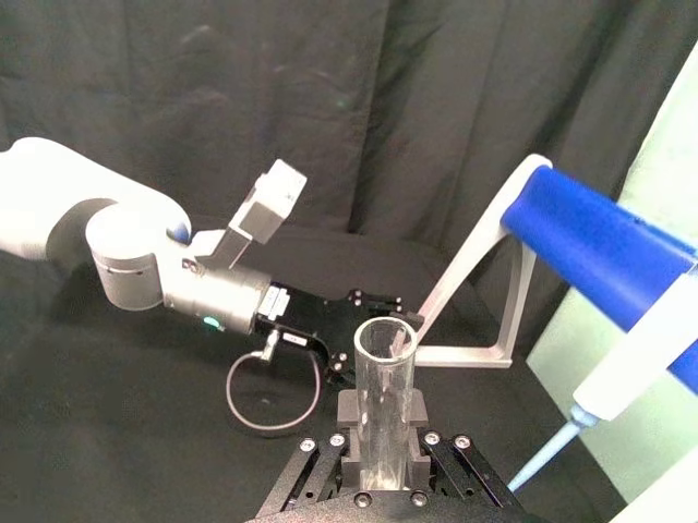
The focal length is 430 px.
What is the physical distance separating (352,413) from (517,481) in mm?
231

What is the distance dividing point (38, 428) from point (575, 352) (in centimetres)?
90.8

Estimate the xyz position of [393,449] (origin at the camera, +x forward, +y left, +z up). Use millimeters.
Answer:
(158, -17, -69)

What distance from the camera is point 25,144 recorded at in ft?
1.231

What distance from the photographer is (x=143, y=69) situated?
2.211 feet

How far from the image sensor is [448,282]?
49.1cm

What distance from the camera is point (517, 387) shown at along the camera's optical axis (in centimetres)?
54.9

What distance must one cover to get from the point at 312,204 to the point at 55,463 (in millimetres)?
570

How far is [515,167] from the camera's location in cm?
79.5

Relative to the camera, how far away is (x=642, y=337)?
25.7 centimetres

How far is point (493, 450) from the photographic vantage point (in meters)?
0.454

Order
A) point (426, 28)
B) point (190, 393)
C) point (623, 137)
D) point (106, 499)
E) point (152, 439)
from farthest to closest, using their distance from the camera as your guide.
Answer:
point (623, 137) → point (426, 28) → point (190, 393) → point (152, 439) → point (106, 499)

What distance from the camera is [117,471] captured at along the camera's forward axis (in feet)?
1.132

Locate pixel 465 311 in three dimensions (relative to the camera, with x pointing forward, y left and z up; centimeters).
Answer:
(68.6, -18.7, -7.8)

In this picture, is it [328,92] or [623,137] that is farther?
[623,137]

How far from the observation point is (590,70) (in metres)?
0.716

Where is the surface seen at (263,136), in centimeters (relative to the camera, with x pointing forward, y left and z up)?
(74.0, 14.6, 21.7)

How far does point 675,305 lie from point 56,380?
503mm

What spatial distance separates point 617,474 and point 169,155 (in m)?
0.988

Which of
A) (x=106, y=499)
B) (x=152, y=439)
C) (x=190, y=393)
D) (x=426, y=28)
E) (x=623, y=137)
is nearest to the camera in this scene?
(x=106, y=499)

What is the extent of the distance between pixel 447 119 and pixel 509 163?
0.148 meters

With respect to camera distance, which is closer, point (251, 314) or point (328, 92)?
point (251, 314)
